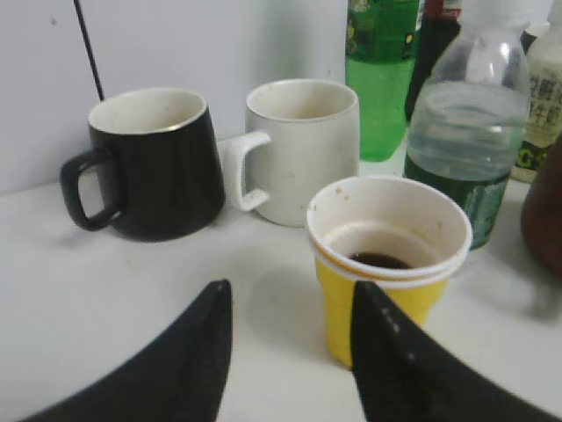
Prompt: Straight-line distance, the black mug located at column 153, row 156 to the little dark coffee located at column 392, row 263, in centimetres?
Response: Around 16.1 cm

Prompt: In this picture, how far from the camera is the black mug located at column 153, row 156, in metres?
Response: Around 0.277 m

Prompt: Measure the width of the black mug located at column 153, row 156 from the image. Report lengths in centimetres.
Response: Around 10.4 cm

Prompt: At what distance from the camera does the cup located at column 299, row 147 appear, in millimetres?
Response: Around 288 mm

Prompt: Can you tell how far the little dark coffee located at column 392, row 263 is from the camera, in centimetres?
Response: Around 22.6 cm

